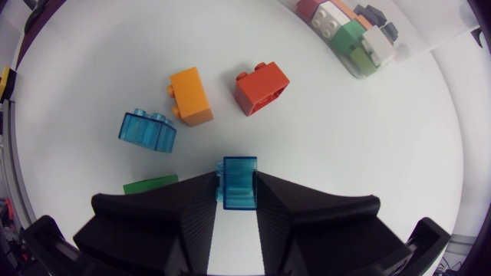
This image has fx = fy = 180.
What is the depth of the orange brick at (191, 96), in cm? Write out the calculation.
Real span ≈ 1.8 cm
Opposite edges: (176, 102), (204, 92)
Apparent span = √((204 − 176)² + (102 − 92)²) = 30 px
Depth = focal length × real span / apparent span = 180 × 1.8 / 30 = 10.8 cm
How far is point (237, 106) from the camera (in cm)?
13.7
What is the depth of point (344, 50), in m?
0.140
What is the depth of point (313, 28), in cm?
15.5
